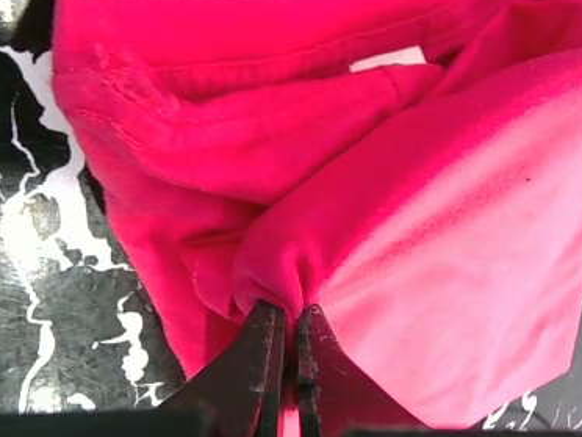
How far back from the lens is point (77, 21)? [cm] Somewhere near 13.4 centimetres.
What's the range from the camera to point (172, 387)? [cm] That's 21.0 centimetres.
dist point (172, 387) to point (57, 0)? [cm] 13.1 centimetres or so.
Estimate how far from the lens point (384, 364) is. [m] It's roughly 0.222 metres from the lens.
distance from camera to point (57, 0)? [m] 0.132 metres from the camera.
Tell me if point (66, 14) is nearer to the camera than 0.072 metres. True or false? false
